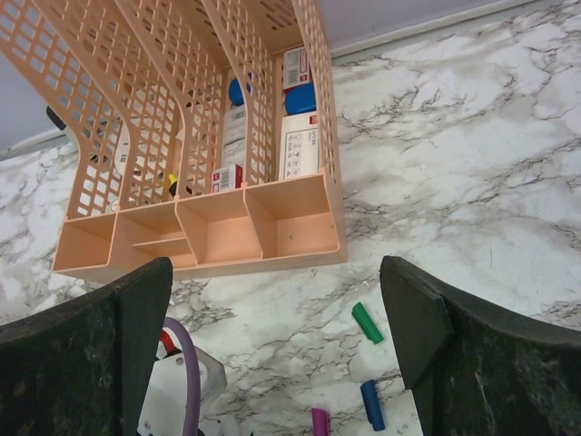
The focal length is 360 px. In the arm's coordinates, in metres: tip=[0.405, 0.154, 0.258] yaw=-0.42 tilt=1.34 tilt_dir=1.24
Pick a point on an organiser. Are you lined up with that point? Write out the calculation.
Organiser: at (273, 236)
Where the gripper would land if lowered vertically: (365, 334)
Offset right in the picture ≈ -0.091 m
Offset up in the picture ≈ 0.111 m
Picture right, in the arm's axes = (cos(yaw), sin(yaw)) = (cos(-0.42), sin(-0.42)) = (0.913, -0.408)
Picture up, in the arm's axes = (-sin(yaw), cos(yaw)) = (0.408, 0.913)
Move = offset right × picture right + offset up × picture up = -0.091 × (0.913, -0.408) + 0.111 × (0.408, 0.913) = (-0.038, 0.138) m
New position = tip + move = (0.405, 0.154) + (-0.038, 0.138) = (0.367, 0.292) m
Distance to move = √((-0.038)² + 0.138²) = 0.143 m
Lined up (within 0.02 m)? 0.143 ≥ 0.02, so no
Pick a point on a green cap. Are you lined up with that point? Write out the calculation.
Green cap: at (368, 322)
Where the gripper would land if lowered vertically: (365, 334)
Offset right in the picture ≈ 0.005 m
Offset up in the picture ≈ 0.011 m
Picture right, in the arm's axes = (cos(yaw), sin(yaw)) = (cos(-0.42), sin(-0.42)) = (0.913, -0.408)
Picture up, in the arm's axes = (-sin(yaw), cos(yaw)) = (0.408, 0.913)
Move = offset right × picture right + offset up × picture up = 0.005 × (0.913, -0.408) + 0.011 × (0.408, 0.913) = (0.009, 0.008) m
New position = tip + move = (0.405, 0.154) + (0.009, 0.008) = (0.414, 0.162) m
Distance to move = √(0.009² + 0.008²) = 0.012 m
Lined up (within 0.02 m)? 0.012 < 0.02, so yes
